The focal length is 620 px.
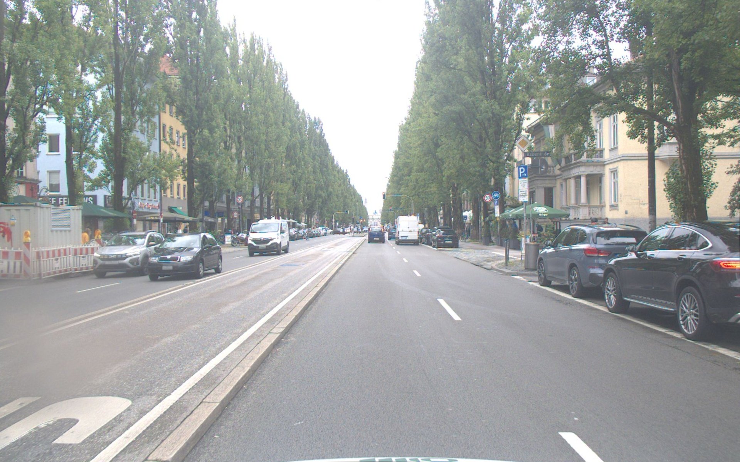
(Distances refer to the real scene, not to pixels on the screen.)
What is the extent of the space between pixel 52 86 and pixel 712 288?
94.5ft

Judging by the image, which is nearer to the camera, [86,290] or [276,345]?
[276,345]

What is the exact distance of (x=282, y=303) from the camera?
38.1 feet

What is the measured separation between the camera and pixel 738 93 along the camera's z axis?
26.4m

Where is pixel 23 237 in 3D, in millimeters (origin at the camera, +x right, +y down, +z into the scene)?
(-11816, 338, 20835)

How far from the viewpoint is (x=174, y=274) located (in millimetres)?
19461

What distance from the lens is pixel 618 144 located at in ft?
137

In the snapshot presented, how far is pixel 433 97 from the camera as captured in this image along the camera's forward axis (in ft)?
156

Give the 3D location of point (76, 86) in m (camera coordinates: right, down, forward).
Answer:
(-13.66, -6.12, 28.41)

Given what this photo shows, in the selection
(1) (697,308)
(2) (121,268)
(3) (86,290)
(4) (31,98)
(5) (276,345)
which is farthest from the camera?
(4) (31,98)

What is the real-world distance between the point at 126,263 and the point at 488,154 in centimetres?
3394

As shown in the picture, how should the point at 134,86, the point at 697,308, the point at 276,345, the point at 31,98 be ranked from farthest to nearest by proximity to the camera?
the point at 134,86 > the point at 31,98 > the point at 697,308 > the point at 276,345

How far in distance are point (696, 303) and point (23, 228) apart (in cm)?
2038

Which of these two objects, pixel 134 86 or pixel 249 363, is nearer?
pixel 249 363

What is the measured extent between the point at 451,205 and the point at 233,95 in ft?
90.9

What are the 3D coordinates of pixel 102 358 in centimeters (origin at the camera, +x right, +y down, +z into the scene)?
(-301, 138, 685)

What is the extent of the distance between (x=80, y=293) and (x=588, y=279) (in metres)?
12.5

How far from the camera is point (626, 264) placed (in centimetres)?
1109

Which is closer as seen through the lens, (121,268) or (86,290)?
(86,290)

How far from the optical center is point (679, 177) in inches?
761

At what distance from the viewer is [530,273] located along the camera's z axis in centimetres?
2021

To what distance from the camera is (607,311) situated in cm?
1138

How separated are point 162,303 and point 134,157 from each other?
30.1 m
